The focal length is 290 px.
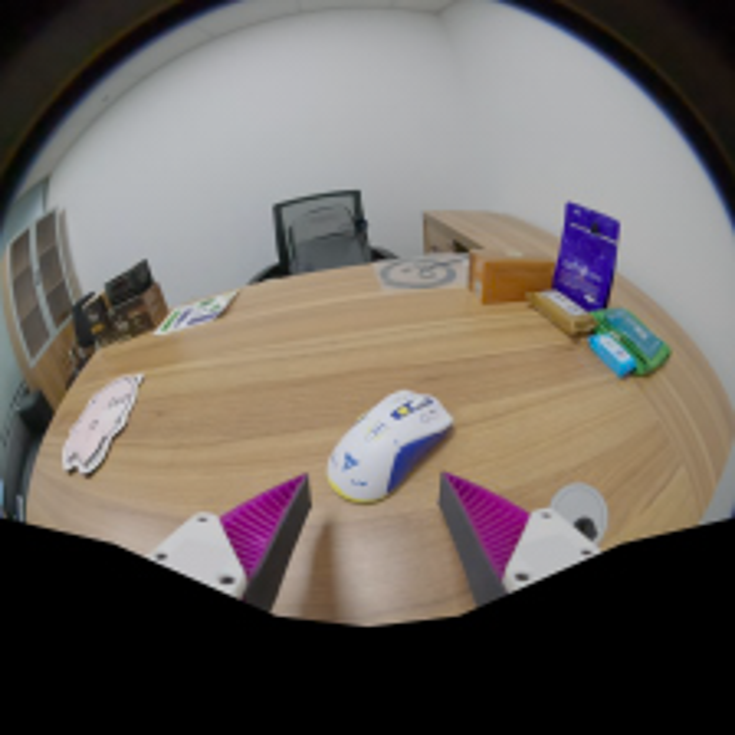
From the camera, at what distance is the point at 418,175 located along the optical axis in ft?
4.526

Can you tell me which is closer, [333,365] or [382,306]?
[333,365]

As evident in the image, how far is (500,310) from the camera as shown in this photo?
1.393 ft

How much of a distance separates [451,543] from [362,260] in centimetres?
110.5

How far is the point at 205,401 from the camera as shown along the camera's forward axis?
0.329 m

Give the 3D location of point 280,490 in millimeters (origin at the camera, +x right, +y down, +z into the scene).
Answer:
(-45, 64, 133)

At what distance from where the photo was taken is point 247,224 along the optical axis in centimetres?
147.7

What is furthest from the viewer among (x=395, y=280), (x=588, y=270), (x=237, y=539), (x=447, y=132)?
(x=447, y=132)

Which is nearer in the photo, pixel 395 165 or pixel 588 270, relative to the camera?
pixel 588 270

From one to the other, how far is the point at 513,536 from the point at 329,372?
29.0 centimetres

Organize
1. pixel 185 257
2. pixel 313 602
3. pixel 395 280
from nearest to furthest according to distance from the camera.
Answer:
pixel 313 602, pixel 395 280, pixel 185 257

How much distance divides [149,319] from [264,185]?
4.088 ft

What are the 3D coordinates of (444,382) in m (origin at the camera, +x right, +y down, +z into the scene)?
(0.086, 0.017, 0.313)

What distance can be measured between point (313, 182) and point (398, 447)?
5.387 ft

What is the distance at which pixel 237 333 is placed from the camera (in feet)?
1.508

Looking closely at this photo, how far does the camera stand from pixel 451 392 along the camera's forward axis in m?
0.299

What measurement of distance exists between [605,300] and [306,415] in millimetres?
522

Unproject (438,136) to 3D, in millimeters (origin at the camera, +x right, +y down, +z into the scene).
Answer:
(409, -1347, 1223)

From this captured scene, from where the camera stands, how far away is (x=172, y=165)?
1.112 metres

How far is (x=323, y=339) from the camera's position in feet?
1.340

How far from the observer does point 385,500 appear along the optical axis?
213mm

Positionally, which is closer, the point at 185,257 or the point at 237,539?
the point at 237,539

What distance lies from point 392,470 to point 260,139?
1.796m
